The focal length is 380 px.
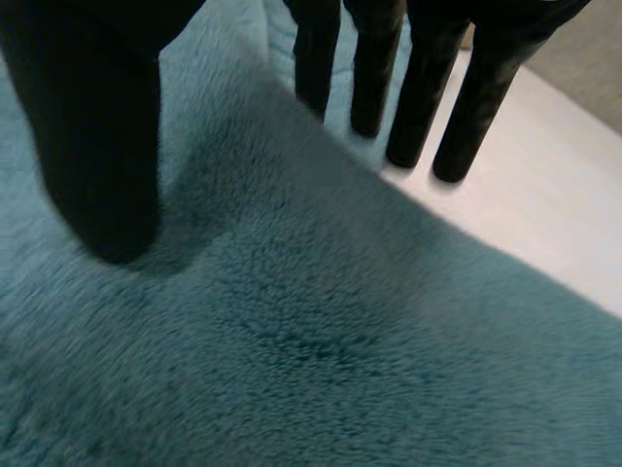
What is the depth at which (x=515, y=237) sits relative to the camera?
0.25 meters

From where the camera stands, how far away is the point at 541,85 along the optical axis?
21.80 inches

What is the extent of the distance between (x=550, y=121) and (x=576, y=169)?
0.11 metres

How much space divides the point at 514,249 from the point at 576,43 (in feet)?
1.57

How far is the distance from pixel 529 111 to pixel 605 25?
20.5 cm

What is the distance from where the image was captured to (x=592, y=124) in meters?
0.50

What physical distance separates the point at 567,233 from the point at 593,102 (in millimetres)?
380

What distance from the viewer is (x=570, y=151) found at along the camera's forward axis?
395 millimetres

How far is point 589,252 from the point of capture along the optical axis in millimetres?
265

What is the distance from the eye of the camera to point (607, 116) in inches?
20.47

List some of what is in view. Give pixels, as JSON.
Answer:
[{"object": "towel", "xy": [292, 341]}]

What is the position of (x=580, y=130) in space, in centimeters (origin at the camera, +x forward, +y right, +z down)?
(45.9, 33.1, -12.1)

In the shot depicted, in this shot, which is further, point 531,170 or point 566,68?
point 566,68

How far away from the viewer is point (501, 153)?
1.088 ft

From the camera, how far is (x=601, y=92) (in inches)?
20.57

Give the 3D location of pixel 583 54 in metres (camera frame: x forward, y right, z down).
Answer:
(0.532, 0.387, -0.246)

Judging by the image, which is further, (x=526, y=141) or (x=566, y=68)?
(x=566, y=68)
